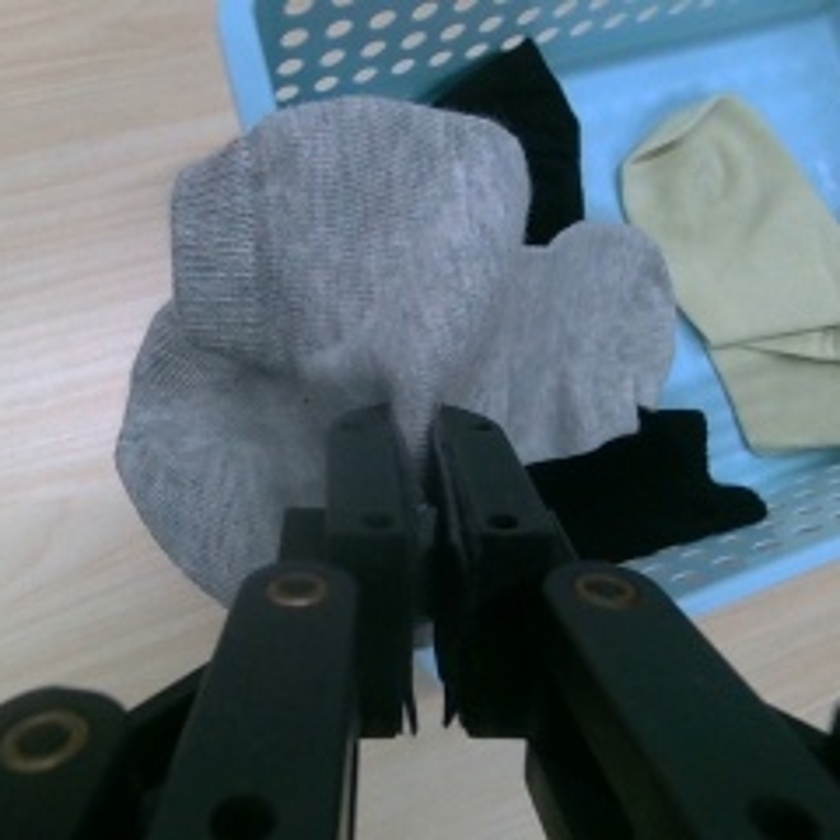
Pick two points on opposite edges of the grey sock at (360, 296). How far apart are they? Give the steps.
True size ≈ 5.4 cm
Edges: (284, 113), (422, 443)
Size in the image = √((422 - 284)² + (443 - 113)²) = 358 px
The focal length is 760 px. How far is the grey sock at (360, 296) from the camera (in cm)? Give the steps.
Depth = focal length · true size / size in the image = 760 · 5.4 / 358 = 11.5 cm
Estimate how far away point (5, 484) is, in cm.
26.5
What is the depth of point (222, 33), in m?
0.206
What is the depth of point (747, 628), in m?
0.304
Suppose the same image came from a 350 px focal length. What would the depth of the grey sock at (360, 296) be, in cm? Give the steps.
Depth = focal length · true size / size in the image = 350 · 5.4 / 358 = 5.3 cm
